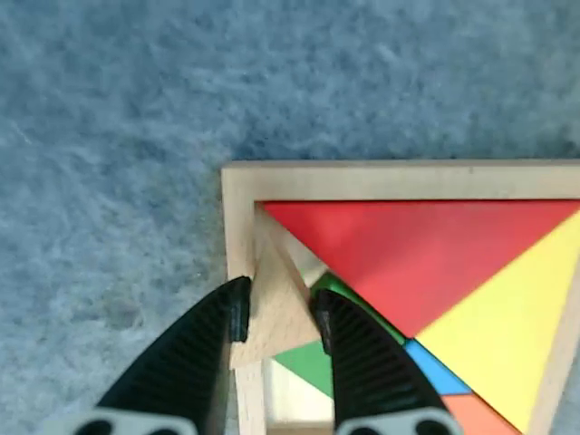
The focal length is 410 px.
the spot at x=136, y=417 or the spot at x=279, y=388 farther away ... the spot at x=279, y=388
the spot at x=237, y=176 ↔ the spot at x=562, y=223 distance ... 10cm
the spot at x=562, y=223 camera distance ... 13cm
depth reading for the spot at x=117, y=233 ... 13cm
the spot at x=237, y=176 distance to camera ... 12cm
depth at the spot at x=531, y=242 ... 13cm
